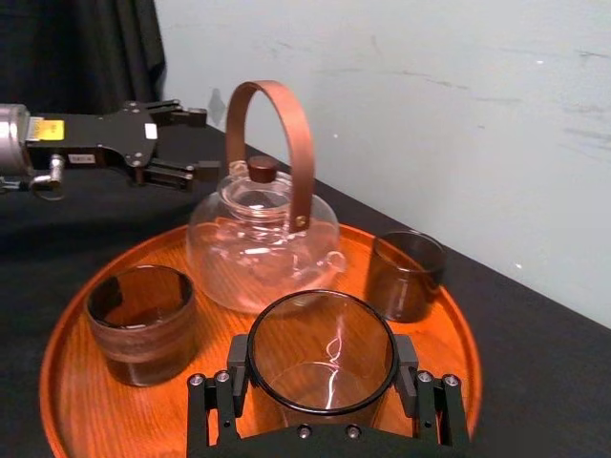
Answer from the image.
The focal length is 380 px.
<question>In terms of distance to the camera, which is greater: point (292, 179) or point (493, 92)?</question>
<answer>point (493, 92)</answer>
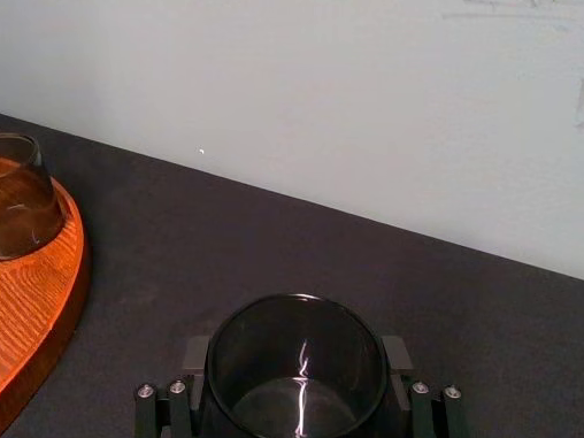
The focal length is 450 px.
<question>In terms of distance to the camera, which is greater: point (579, 147) or point (233, 391)?</question>
<answer>point (579, 147)</answer>
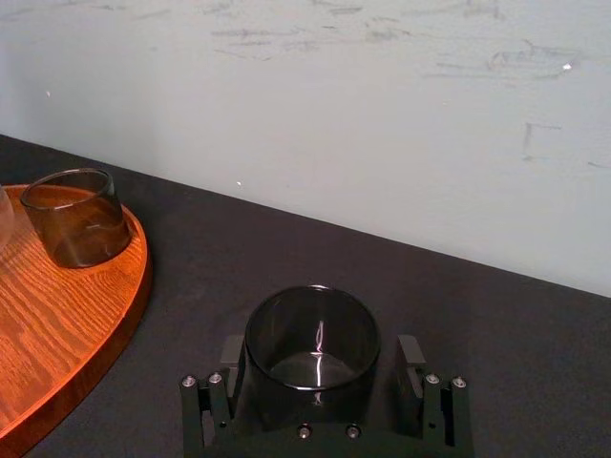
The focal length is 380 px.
<question>In terms of distance to the camera, which is greater: point (86, 328) or point (252, 239)?</question>
<answer>point (252, 239)</answer>
